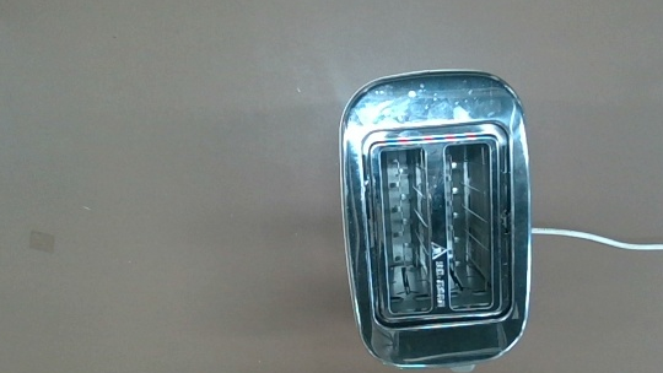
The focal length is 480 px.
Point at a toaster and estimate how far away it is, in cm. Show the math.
Position in the image: (435, 215)
Edge pixels: (427, 71), (448, 366)
Apparent size = sqrt((448 - 427)^2 + (366 - 71)^2) = 296 px
Actual size: about 24.8 cm
Depth = focal length * actual size / apparent size = 480 * 24.8 / 296 = 40.2 cm
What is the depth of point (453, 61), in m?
0.542
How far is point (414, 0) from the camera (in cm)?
53.0
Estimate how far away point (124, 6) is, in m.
0.529
